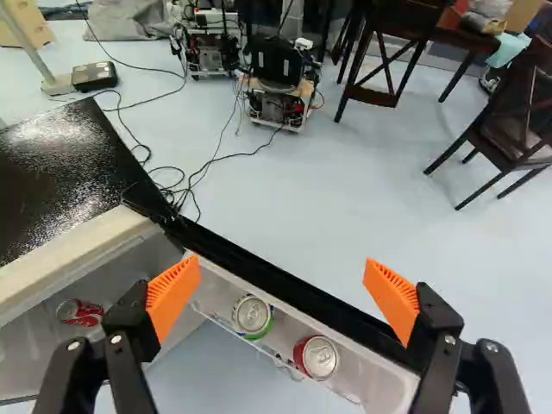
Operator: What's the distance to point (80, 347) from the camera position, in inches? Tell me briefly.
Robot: The depth of point (80, 347) is 4 inches.
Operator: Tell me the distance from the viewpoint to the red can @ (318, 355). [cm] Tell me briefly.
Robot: The red can @ (318, 355) lies at roughly 30 centimetres from the camera.
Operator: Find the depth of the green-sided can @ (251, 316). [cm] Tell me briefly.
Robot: In camera coordinates, the green-sided can @ (251, 316) has a depth of 30 centimetres.
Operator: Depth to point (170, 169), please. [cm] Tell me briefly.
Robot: From the lens, point (170, 169) is about 141 centimetres away.
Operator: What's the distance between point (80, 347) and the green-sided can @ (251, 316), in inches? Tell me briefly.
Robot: Between point (80, 347) and the green-sided can @ (251, 316), the distance is 9 inches.
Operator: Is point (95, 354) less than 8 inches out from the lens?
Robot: yes
